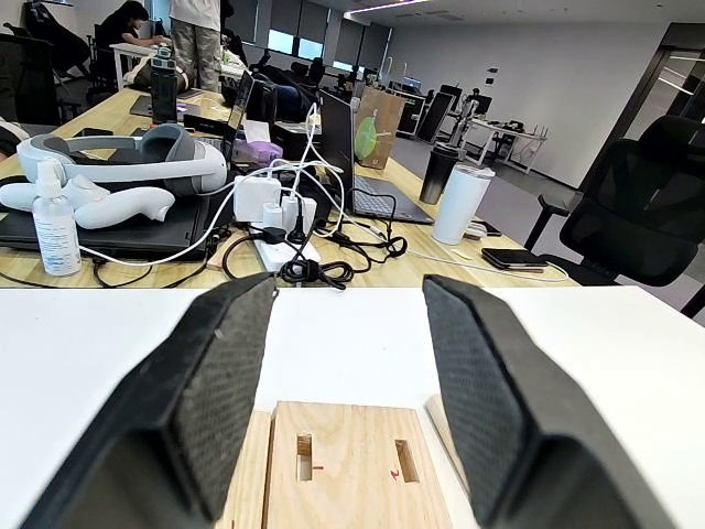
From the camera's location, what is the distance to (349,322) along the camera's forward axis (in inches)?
18.11

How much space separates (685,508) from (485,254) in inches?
21.05

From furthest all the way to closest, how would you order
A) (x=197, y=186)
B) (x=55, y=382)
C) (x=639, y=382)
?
(x=197, y=186), (x=639, y=382), (x=55, y=382)

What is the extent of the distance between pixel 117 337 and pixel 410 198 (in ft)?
2.99

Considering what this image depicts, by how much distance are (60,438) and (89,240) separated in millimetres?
277

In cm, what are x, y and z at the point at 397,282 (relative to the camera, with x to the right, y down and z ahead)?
(8.5, 1.5, 60.2)

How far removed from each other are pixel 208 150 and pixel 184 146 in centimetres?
6.0

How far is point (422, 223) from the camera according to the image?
2.937 feet

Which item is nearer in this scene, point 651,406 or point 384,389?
point 384,389

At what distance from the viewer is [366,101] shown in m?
1.30

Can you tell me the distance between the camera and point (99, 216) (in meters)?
0.45

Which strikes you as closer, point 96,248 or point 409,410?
point 409,410

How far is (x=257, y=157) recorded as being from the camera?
926 millimetres

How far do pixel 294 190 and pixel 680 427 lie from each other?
0.64 m

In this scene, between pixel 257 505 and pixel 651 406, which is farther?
pixel 651 406

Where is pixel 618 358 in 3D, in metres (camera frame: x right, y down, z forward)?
(0.433, 0.137, 0.539)

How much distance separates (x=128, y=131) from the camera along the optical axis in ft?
3.14

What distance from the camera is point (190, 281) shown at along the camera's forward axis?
46.5 centimetres

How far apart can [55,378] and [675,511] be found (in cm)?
60.3

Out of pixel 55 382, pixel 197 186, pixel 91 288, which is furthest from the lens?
pixel 197 186

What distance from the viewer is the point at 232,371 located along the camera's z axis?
73 millimetres

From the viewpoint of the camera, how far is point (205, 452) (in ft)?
0.20

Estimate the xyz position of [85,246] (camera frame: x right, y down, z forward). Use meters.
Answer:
(-0.351, -0.036, 0.444)
